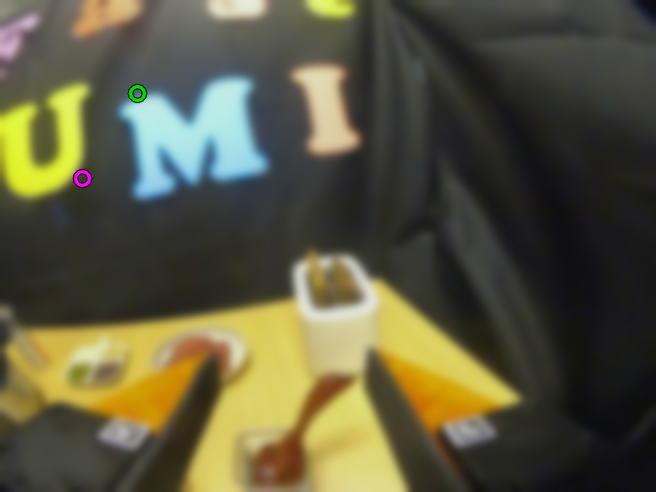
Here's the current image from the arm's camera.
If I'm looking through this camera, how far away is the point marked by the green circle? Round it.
The camera is 56 cm from the point marked by the green circle.
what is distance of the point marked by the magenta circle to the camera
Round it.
That's 55 cm.
